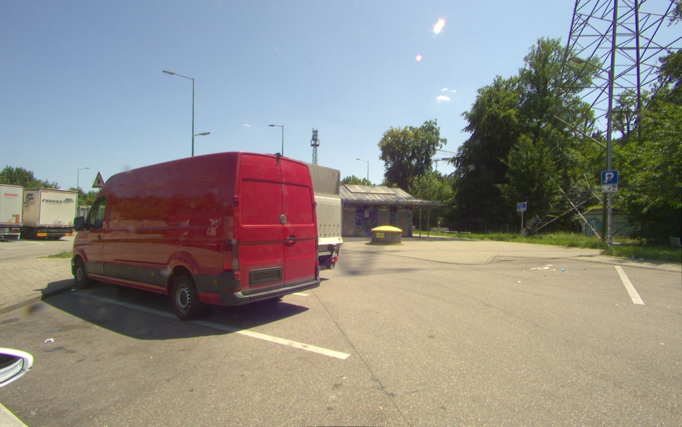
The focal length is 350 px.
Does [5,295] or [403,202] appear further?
[403,202]

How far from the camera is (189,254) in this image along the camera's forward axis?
532 centimetres

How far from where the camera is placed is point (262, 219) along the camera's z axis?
17.1ft

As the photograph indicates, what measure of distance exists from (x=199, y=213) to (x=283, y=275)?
158 cm

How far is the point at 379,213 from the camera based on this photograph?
29.9m

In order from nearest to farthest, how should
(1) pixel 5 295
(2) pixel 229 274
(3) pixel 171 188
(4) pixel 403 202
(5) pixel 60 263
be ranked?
(2) pixel 229 274 < (3) pixel 171 188 < (1) pixel 5 295 < (5) pixel 60 263 < (4) pixel 403 202

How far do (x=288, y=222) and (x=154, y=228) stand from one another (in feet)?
7.93

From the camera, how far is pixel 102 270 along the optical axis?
731 cm

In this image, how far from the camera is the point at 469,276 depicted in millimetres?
9778

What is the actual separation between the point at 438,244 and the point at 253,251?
713 inches

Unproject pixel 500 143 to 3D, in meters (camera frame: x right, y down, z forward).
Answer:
(22.82, -10.50, 50.13)

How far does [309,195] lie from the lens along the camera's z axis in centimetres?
612

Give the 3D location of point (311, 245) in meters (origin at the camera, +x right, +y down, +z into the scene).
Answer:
(-0.52, 0.42, 6.07)

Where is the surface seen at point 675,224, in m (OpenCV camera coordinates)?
(23.29, 0.30, 24.35)

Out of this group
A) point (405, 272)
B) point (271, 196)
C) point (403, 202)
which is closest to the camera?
point (271, 196)

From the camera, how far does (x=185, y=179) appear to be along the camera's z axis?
5632 millimetres

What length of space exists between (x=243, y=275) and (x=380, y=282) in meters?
4.70

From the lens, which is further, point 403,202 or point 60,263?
point 403,202

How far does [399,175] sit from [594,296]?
60.3m

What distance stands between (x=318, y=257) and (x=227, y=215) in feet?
6.34

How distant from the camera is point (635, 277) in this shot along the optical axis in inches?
380

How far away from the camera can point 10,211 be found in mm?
24963

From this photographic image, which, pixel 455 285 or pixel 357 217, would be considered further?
pixel 357 217
